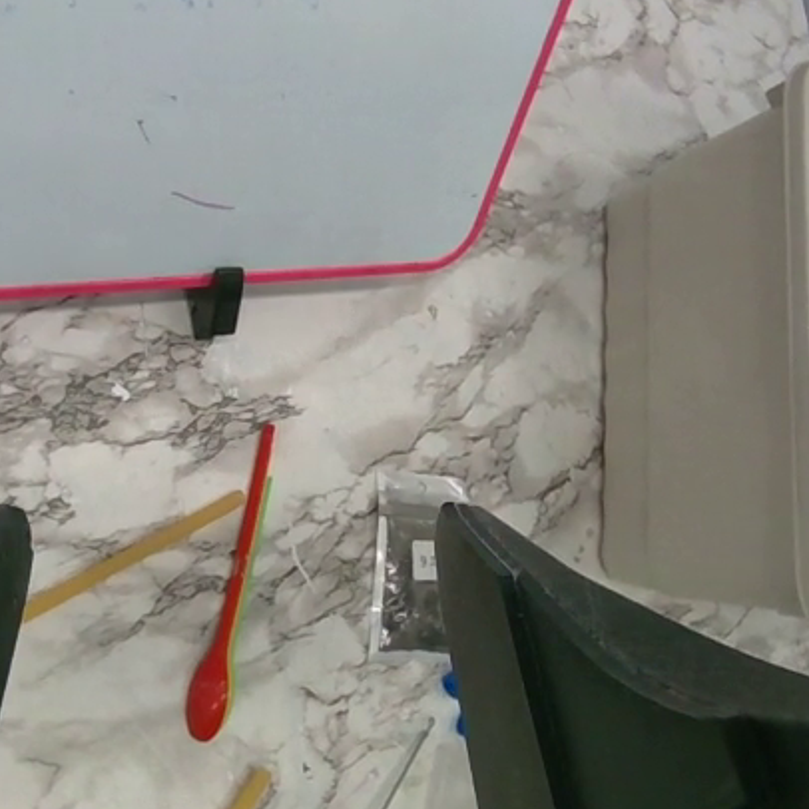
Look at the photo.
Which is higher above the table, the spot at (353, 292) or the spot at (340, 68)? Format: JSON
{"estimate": "spot at (340, 68)"}
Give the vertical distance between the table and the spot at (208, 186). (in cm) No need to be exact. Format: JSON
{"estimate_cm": 6}
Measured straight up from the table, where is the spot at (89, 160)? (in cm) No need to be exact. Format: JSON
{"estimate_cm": 7}
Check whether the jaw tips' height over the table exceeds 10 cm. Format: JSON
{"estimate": true}
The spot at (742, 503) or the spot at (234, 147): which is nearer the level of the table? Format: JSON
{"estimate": "spot at (234, 147)"}
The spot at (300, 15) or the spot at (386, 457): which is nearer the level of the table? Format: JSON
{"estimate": "spot at (386, 457)"}
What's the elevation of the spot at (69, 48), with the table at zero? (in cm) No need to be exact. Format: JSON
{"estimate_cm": 10}
